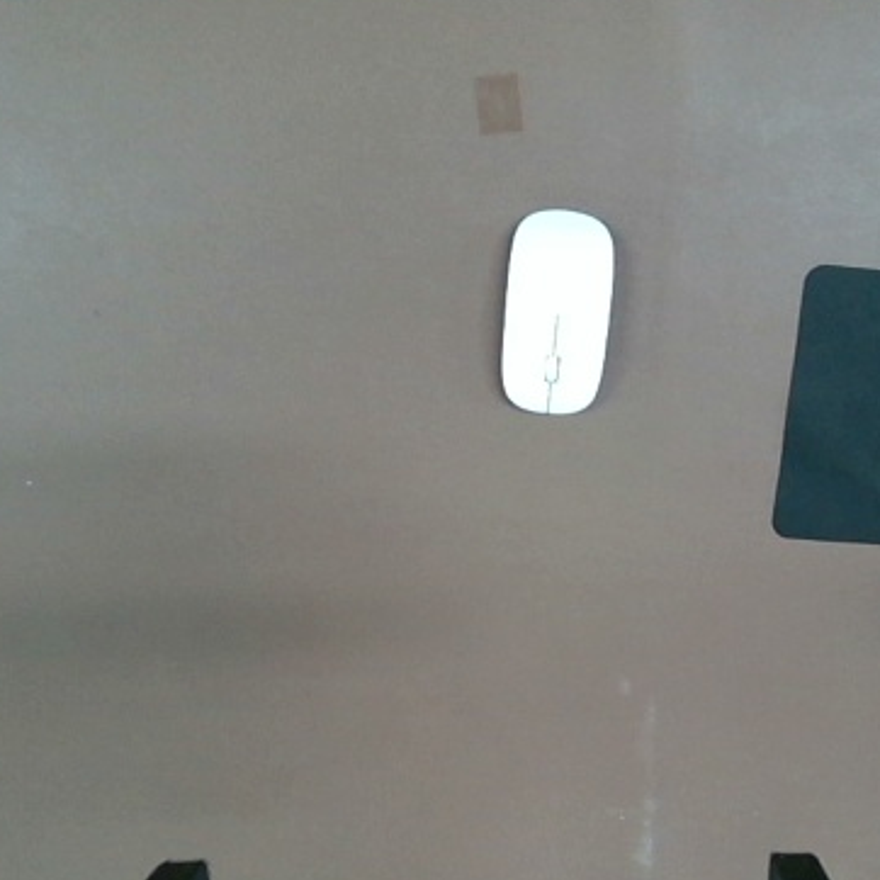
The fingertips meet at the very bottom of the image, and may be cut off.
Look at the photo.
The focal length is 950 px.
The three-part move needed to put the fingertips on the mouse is 1.3 cm right, 17.8 cm up and 37.3 cm forward.
